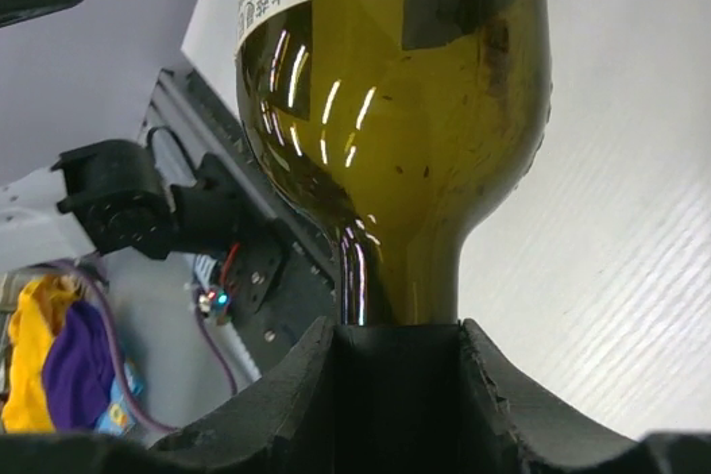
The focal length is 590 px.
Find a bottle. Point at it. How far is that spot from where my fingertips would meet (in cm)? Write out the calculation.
Where the fingertips would meet: at (398, 328), depth ≈ 15.0 cm
Bottle: at (393, 54), depth ≈ 11.2 cm
Ahead = object depth - fingertip depth = 11.2 - 15.0 = -3.8 cm
Right of the fingertips ≈ -0.1 cm
Down from the fingertips ≈ -5.7 cm
Total distance = sqrt(ahead^2 + right^2 + down^2) = sqrt((-3.8)^2 + (-0.1)^2 + (-5.7)^2) = 6.9 cm
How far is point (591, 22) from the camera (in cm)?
31.8
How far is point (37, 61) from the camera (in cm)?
67.2
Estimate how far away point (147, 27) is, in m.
0.715
